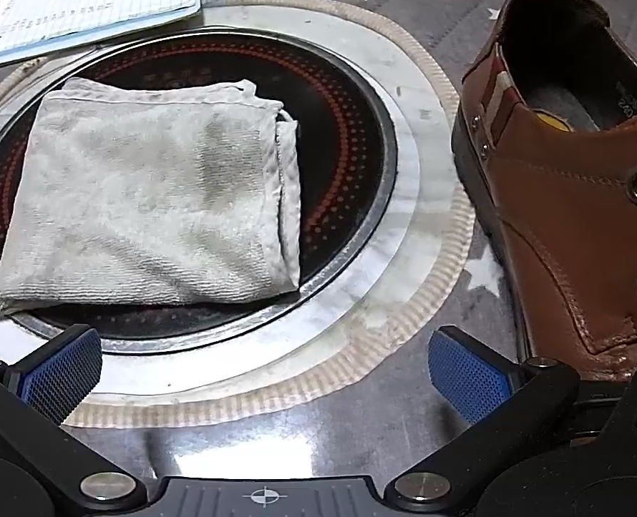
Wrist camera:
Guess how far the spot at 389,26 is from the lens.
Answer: Roughly 331 mm from the viewpoint.
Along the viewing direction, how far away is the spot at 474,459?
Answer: I'd estimate 73 mm.
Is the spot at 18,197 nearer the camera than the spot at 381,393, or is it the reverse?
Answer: Going with the spot at 381,393.
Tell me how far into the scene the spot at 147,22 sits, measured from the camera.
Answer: Somewhere near 345 mm.
